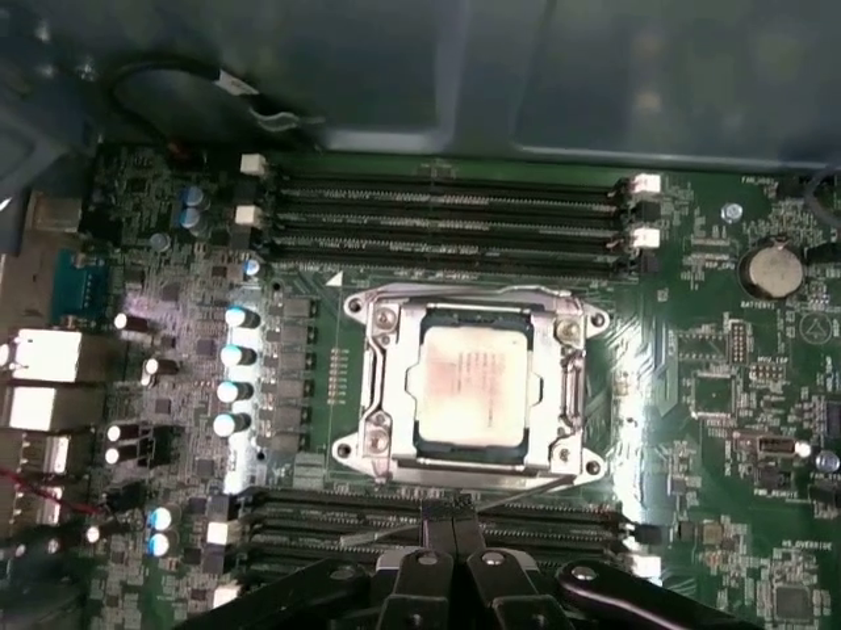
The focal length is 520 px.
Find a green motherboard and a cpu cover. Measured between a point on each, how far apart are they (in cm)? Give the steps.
Green motherboard: pixel (736, 433), depth ≈ 19.6 cm
Cpu cover: pixel (472, 305), depth ≈ 20.0 cm
Difference across the image ≈ 11.1 cm
Depth difference = 20.0 - 19.6 = 0.4 cm
Distance = sqrt(difference across the image^2 + depth difference^2) = sqrt(11.1^2 + 0.4^2) = 11.1 cm
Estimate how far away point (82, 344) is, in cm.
17.8
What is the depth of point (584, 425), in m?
0.196
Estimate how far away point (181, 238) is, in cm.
21.0
